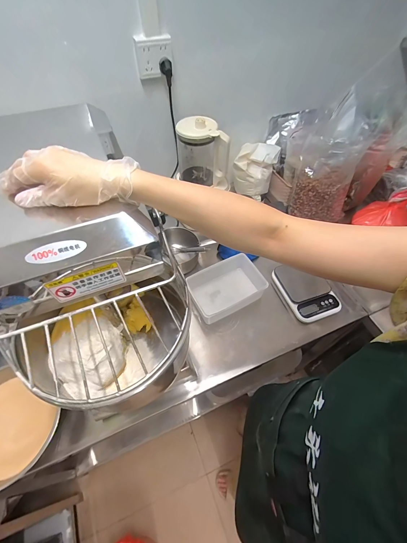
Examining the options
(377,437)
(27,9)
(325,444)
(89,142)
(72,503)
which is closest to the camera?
(377,437)

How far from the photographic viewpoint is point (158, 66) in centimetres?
66.7

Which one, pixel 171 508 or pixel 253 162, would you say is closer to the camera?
pixel 253 162

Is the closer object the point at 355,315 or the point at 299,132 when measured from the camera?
the point at 355,315

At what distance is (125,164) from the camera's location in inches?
12.26

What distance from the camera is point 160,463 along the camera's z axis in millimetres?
1189

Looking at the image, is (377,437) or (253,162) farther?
(253,162)

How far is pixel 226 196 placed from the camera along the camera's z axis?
0.34 meters

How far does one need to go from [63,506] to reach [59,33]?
1.62 metres

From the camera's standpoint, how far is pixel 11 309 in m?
0.32

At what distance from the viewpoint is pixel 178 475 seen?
3.842 feet

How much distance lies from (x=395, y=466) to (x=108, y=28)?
973 mm

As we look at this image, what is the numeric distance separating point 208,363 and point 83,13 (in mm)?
954

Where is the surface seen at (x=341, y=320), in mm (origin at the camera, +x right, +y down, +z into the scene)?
(409, 146, 731)

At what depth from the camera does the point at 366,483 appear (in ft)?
0.72

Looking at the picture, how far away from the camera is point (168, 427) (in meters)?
1.19

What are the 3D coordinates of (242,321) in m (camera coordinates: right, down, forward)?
(0.117, 0.150, 0.738)

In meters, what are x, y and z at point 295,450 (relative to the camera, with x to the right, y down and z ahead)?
(0.152, 0.295, 0.407)

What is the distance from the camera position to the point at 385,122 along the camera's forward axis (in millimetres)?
995

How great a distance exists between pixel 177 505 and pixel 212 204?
140.4cm

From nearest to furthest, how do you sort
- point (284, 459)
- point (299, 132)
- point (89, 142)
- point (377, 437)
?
point (377, 437) → point (284, 459) → point (89, 142) → point (299, 132)

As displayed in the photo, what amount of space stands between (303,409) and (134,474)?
1.13m

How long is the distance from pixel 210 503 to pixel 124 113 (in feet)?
5.37
